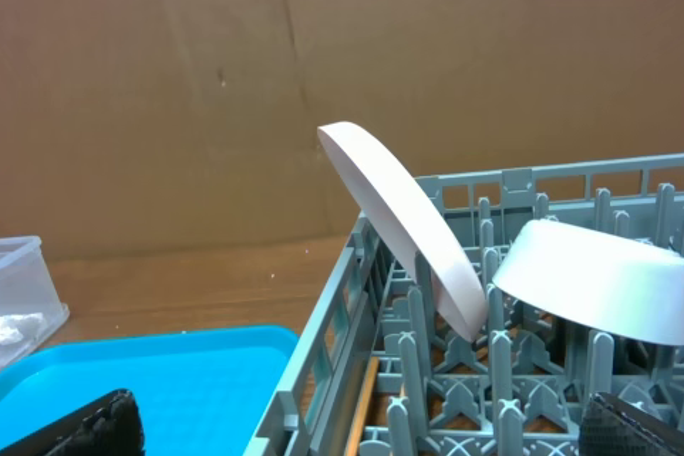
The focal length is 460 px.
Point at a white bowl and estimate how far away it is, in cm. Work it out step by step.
Position in the image: (600, 279)
Edges: (587, 325), (611, 234)
Span in the image = sqrt((611 - 587)^2 + (325 - 234)^2) = 94 px
True span: about 5.4 cm
Depth = focal length * true span / span in the image = 460 * 5.4 / 94 = 26.4 cm
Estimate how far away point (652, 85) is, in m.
0.519
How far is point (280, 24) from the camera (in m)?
0.543
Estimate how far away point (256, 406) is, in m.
0.363
